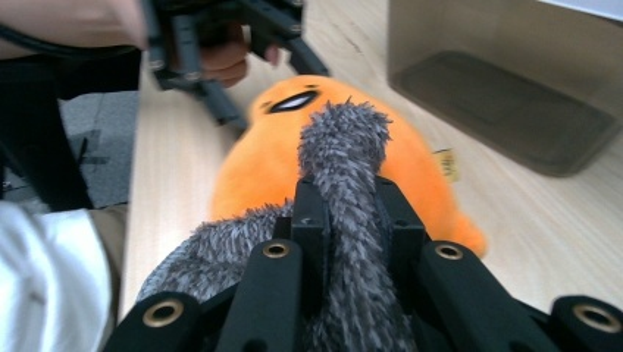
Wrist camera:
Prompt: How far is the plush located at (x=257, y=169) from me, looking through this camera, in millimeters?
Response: 139 millimeters.

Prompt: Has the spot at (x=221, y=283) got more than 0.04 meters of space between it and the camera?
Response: Yes.

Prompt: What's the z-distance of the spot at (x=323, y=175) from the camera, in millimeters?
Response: 93 millimeters.

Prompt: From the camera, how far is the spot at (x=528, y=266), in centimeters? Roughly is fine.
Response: 20 centimeters.

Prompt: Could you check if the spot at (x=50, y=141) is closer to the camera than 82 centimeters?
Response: Yes.

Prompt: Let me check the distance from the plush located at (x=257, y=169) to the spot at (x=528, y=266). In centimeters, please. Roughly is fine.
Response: 18 centimeters.

